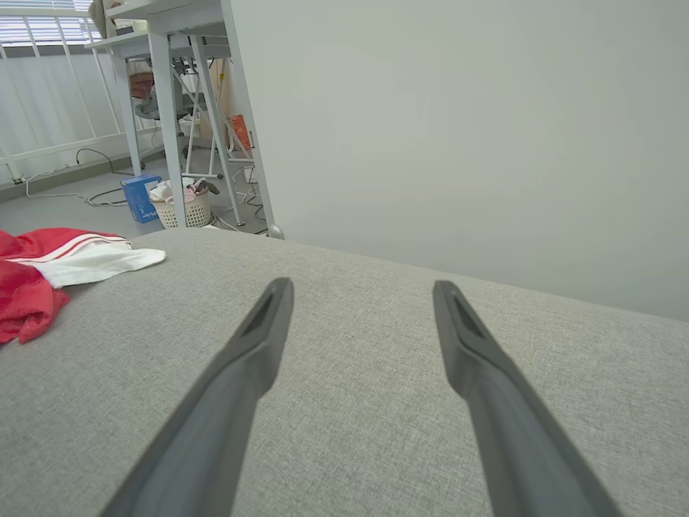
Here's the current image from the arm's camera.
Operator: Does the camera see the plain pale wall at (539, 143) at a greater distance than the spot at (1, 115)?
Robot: No.
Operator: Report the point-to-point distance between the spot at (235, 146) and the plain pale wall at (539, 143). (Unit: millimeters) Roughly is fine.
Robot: 2917
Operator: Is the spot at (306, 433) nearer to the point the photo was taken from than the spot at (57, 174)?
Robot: Yes.
